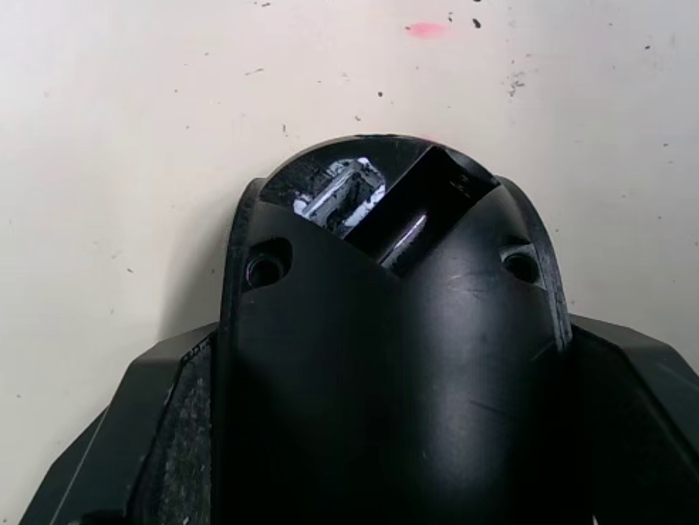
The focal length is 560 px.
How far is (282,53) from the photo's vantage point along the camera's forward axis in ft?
0.48

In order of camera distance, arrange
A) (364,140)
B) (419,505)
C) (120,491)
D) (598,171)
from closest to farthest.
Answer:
(120,491), (419,505), (364,140), (598,171)

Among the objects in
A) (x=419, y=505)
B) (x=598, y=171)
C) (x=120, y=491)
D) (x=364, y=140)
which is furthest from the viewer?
(x=598, y=171)

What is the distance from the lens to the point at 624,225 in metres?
0.13

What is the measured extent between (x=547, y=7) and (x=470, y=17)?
2.2 centimetres

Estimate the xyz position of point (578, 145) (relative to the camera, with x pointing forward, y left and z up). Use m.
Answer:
(0.136, -0.055, 0.028)

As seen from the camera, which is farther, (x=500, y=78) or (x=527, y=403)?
(x=500, y=78)

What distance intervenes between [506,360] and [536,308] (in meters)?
0.01

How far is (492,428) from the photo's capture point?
8.0cm

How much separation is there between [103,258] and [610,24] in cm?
14.3

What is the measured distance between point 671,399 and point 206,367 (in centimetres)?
6.1

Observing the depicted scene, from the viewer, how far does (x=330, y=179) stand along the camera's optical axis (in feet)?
0.33

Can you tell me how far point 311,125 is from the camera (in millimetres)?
137

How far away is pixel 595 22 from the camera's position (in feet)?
0.50

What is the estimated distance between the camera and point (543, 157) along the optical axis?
5.29 inches

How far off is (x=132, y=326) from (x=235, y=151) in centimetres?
4.8

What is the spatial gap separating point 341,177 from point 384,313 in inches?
1.15

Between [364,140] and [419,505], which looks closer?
[419,505]

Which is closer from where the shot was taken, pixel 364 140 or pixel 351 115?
pixel 364 140

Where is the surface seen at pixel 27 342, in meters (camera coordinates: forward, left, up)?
(0.113, 0.067, -0.017)

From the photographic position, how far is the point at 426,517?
0.243 ft

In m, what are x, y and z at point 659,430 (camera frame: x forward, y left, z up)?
(0.063, -0.035, -0.019)

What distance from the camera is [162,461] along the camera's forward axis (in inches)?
2.39
